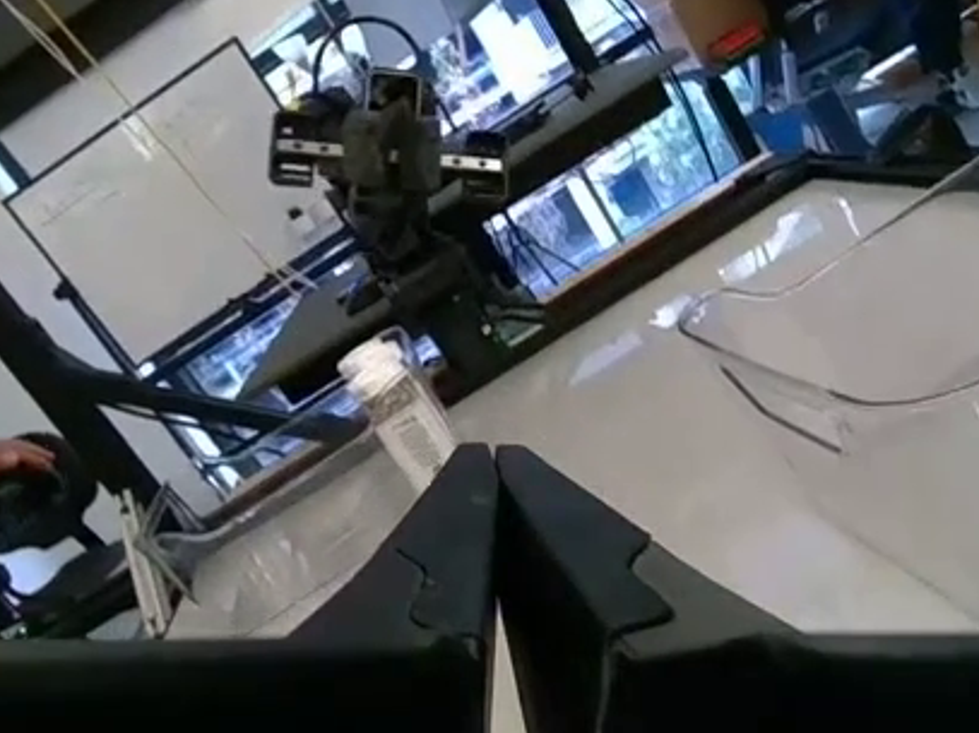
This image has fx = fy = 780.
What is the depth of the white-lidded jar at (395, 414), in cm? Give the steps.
Real size ≈ 5.1 cm
Edge pixels: (375, 428), (432, 392)
Size in pixels = √((432 − 375)² + (428 − 392)²) = 67 px
Depth = focal length × real size ÷ size in pixels = 780 × 5.1 ÷ 67 = 59.4 cm
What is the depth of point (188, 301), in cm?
341.1
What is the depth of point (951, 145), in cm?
63.2
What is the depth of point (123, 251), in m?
3.360
